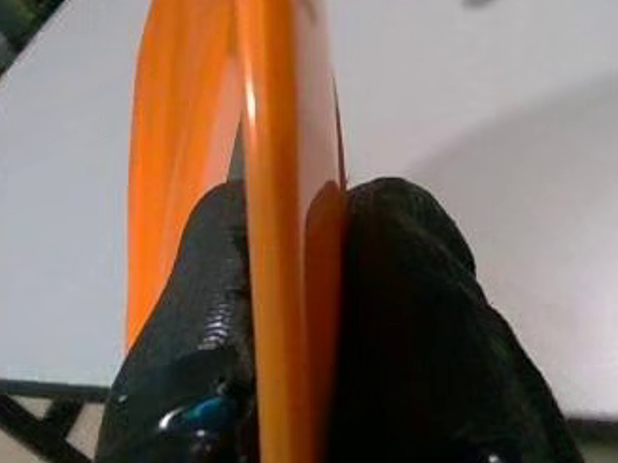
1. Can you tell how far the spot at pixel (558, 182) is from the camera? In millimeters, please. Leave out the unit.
283
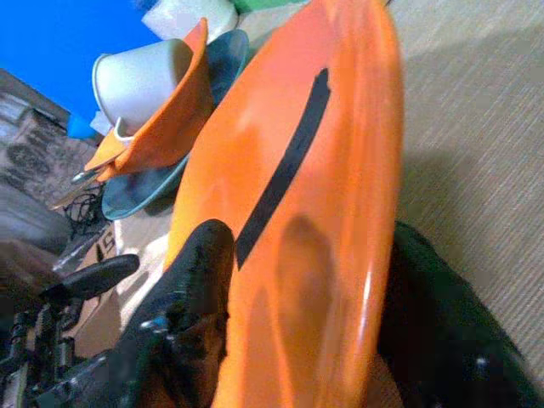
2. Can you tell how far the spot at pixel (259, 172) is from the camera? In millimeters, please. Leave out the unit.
166
